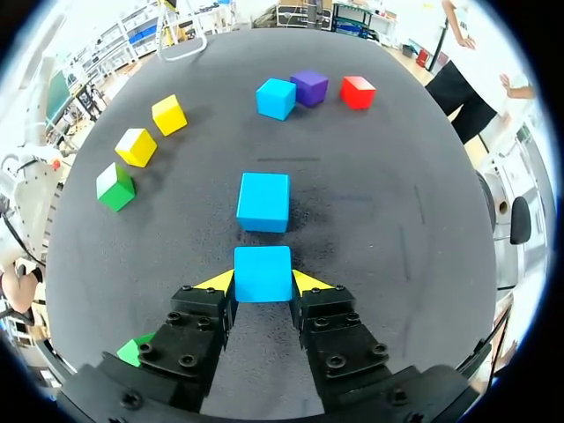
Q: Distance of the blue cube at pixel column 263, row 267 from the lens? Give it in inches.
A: Somewhere near 3.7 in.
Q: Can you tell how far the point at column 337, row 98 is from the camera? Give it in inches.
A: Approximately 7.5 in.
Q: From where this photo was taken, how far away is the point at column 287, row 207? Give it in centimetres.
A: 10.6 cm from the camera.
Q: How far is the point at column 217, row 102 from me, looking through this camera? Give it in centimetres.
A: It's about 19.3 cm away.
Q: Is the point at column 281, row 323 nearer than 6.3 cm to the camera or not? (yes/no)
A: no
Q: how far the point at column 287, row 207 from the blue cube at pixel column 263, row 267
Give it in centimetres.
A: 3.6 cm or so.
